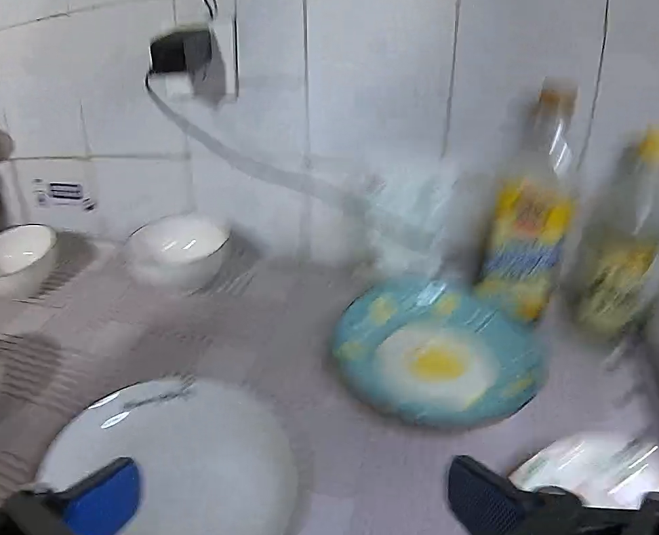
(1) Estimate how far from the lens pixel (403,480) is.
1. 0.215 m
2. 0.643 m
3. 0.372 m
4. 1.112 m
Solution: 3.
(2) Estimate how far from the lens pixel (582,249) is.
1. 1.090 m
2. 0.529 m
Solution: 2.
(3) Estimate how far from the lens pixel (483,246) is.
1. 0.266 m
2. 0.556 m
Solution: 2.
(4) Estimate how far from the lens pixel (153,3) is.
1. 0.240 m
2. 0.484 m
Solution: 2.
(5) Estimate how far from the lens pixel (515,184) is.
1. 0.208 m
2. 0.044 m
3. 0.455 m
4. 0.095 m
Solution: 3.
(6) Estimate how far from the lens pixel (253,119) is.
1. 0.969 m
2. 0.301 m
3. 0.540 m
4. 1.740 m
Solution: 3.
